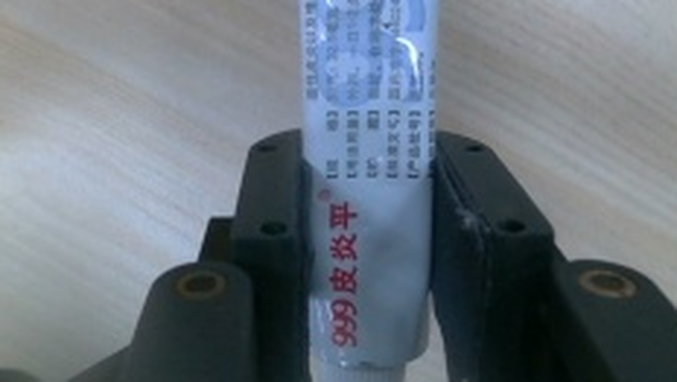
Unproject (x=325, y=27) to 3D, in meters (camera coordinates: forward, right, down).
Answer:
(0.086, -0.002, -0.023)

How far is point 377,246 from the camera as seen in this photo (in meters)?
0.09

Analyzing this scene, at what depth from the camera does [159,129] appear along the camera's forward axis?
14.9 centimetres

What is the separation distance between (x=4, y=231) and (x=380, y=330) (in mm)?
115

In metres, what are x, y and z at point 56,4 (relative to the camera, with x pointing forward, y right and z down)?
(0.140, -0.065, -0.043)

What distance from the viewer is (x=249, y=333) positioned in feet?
0.21

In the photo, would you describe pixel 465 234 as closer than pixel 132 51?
Yes

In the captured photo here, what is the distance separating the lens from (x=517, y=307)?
0.256 ft

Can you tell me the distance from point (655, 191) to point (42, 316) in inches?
6.21

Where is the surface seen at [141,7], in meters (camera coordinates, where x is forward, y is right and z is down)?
(0.139, -0.045, -0.042)

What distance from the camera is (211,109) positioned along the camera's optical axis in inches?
5.73

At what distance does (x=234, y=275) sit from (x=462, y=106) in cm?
8.5

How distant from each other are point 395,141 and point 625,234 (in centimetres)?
8.5

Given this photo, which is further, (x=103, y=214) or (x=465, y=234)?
(x=103, y=214)

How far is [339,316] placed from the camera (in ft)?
0.32

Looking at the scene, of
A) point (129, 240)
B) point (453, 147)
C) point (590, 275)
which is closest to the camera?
point (590, 275)

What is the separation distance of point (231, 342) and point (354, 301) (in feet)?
0.12

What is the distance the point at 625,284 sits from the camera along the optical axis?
7.2cm

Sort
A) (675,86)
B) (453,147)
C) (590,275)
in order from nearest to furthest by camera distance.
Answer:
(590,275), (453,147), (675,86)

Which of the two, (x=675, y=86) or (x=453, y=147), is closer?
(x=453, y=147)

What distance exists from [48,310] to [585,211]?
140 millimetres

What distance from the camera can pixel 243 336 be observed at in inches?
2.50

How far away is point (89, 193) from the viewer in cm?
15.7
